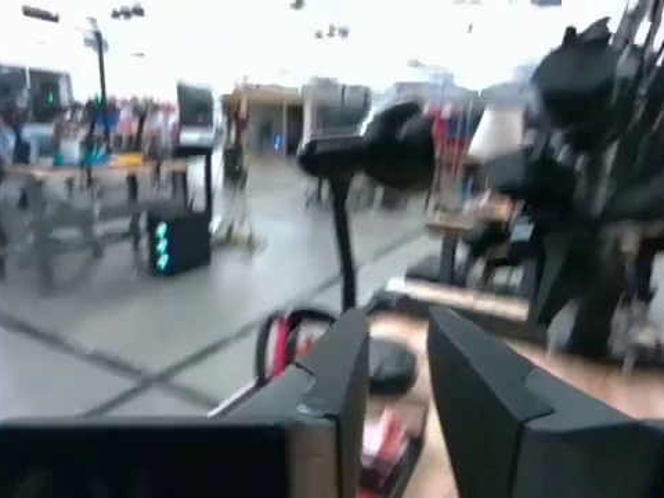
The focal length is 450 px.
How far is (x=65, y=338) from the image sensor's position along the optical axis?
8.628 ft

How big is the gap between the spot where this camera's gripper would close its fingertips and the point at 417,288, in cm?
86.8

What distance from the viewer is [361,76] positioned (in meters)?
5.53

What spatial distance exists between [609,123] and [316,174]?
1.013 feet

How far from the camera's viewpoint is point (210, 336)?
8.832 feet

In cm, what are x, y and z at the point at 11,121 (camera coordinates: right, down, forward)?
(-224.9, -90.1, 330.9)

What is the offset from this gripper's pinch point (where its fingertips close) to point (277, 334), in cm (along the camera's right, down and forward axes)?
(-6.4, 5.2, 27.2)

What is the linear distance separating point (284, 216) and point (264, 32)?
218.9 cm

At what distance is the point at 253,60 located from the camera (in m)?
5.51

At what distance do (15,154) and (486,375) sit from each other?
153.67 inches

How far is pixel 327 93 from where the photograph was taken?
18.682 ft

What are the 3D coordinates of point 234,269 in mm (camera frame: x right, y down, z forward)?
(-836, 175, 3950)

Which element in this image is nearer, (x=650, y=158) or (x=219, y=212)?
(x=650, y=158)

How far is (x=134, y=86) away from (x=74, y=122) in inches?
49.90

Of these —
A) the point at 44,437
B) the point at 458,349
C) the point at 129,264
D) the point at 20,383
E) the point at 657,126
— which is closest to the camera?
the point at 44,437

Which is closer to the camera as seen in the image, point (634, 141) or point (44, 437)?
point (44, 437)

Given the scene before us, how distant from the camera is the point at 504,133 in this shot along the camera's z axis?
204.7 cm

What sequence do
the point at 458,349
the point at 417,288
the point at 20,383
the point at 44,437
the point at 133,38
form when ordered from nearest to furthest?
the point at 44,437 → the point at 458,349 → the point at 417,288 → the point at 20,383 → the point at 133,38

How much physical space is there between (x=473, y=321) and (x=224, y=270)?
3.33 meters

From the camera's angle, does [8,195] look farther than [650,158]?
Yes

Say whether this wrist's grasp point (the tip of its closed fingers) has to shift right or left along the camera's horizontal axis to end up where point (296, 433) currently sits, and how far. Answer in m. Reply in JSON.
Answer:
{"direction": "left", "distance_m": 0.021}

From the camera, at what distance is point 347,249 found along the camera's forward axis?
0.59 metres

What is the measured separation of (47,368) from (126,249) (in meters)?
2.08

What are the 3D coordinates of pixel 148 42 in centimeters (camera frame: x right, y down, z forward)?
(-201.3, -228.1, 508.7)

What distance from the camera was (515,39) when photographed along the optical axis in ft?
17.09

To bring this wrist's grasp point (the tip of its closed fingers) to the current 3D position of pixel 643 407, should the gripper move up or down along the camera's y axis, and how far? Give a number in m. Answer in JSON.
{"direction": "down", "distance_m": 0.186}

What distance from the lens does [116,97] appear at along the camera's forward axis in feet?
14.09
